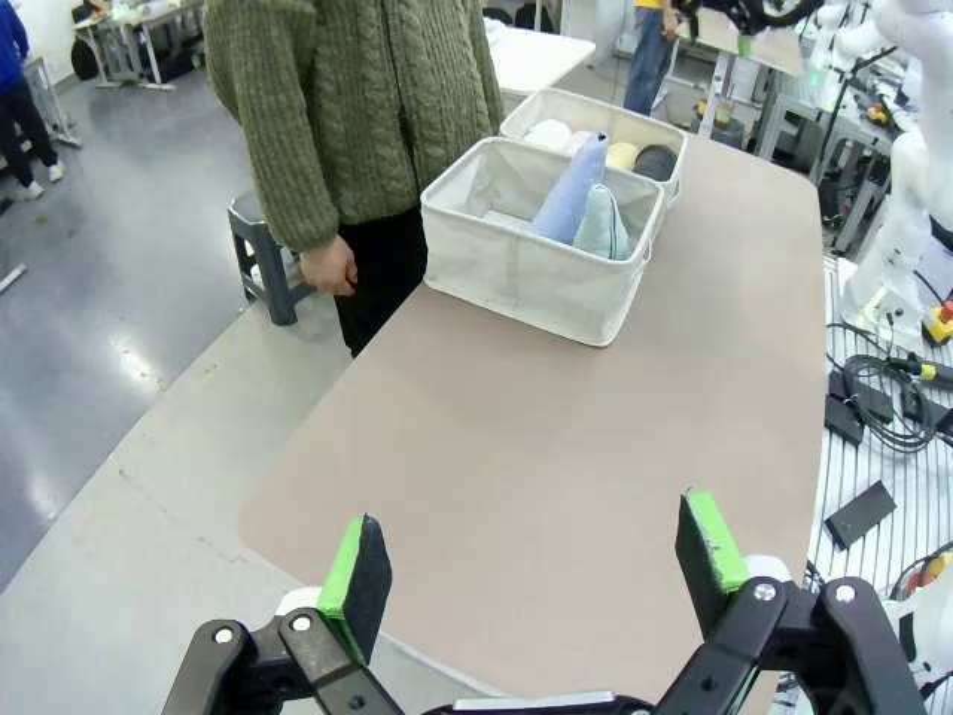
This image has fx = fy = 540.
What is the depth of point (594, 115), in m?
0.887
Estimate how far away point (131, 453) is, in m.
1.522
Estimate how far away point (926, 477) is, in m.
0.720
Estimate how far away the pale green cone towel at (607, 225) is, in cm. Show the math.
Actual size ≈ 6.6 cm
Endpoints: (599, 256), (615, 201)
Apparent size = √((615 - 599)² + (256 - 201)²) = 57 px
Distance from the camera = focal length · actual size / apparent size = 540 · 6.6 / 57 = 62.5 cm
